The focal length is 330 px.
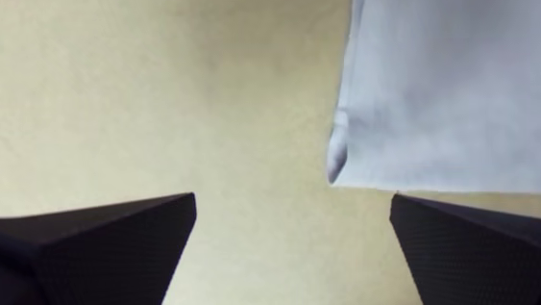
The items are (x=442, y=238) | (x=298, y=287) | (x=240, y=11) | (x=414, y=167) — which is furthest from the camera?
(x=298, y=287)

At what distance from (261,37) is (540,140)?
0.188 m

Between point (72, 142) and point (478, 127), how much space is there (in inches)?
9.01

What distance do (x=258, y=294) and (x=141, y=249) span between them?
0.441 feet

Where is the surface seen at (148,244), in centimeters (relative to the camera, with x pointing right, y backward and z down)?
(-3.1, -7.8, 2.4)

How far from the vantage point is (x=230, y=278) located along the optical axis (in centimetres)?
18.7

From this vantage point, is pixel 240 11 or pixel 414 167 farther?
pixel 414 167

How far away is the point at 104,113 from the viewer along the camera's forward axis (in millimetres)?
159

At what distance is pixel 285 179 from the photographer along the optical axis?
0.554 ft

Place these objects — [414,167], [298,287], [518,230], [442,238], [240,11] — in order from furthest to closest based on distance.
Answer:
[298,287], [414,167], [240,11], [442,238], [518,230]

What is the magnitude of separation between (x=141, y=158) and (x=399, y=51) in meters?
0.142

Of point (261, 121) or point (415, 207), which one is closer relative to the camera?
point (415, 207)

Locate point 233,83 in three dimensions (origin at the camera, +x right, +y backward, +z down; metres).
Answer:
(-0.018, -0.155, -0.033)

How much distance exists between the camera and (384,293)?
0.193 metres

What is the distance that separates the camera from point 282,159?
166mm

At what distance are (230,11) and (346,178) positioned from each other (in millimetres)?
102

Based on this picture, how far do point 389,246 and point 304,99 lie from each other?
0.101 meters

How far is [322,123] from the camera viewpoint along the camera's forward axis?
161 mm

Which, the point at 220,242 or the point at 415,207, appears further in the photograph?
the point at 220,242

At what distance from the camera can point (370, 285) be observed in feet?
0.624

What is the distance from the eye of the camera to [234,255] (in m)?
0.182

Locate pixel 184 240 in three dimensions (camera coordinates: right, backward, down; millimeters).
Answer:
(-27, -101, 28)

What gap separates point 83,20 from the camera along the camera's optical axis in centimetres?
14.5
